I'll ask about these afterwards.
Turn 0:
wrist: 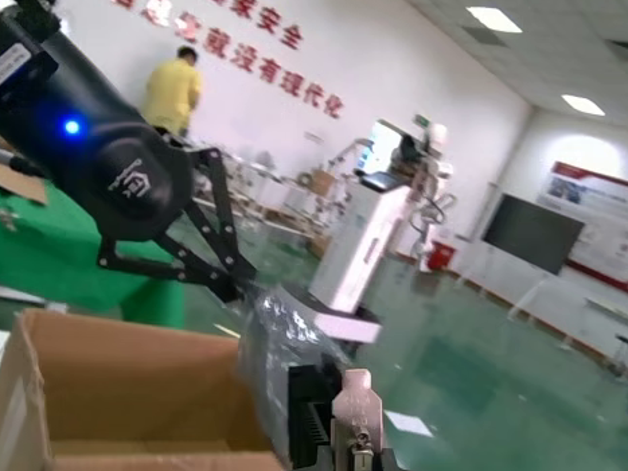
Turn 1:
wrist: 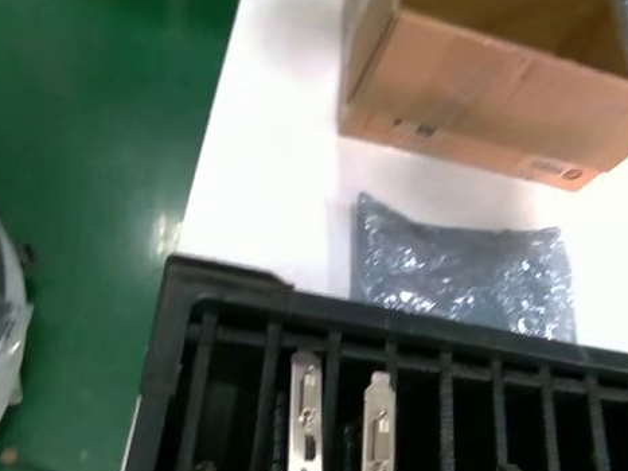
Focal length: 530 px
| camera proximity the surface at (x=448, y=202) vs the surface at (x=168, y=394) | surface at (x=168, y=394) |
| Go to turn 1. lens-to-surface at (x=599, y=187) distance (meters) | 0.66 |
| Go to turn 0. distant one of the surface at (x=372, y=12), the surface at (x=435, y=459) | surface at (x=372, y=12) |
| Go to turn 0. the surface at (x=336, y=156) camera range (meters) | 7.29 |
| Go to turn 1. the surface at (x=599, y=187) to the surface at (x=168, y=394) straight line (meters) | 0.60 |
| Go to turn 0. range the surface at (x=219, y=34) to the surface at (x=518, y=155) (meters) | 4.51 |
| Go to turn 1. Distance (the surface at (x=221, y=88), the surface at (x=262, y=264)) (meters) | 0.20 |
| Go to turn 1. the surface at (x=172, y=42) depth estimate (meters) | 1.50 |
